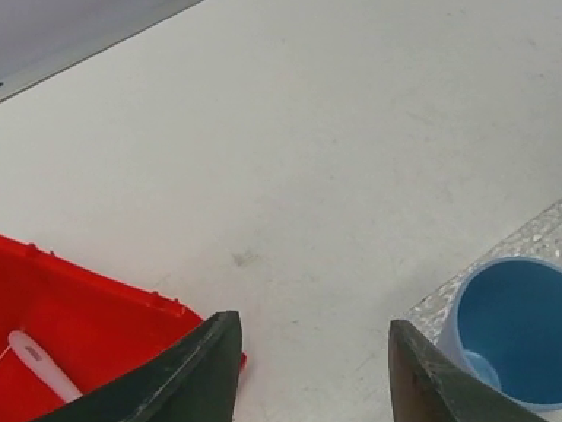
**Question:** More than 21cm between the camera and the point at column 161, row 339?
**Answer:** yes

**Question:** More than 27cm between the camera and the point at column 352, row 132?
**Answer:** yes

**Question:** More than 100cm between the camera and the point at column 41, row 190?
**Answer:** no

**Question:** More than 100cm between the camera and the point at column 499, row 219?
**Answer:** no

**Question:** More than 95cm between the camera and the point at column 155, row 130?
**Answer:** no

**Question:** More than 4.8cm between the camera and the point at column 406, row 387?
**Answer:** yes

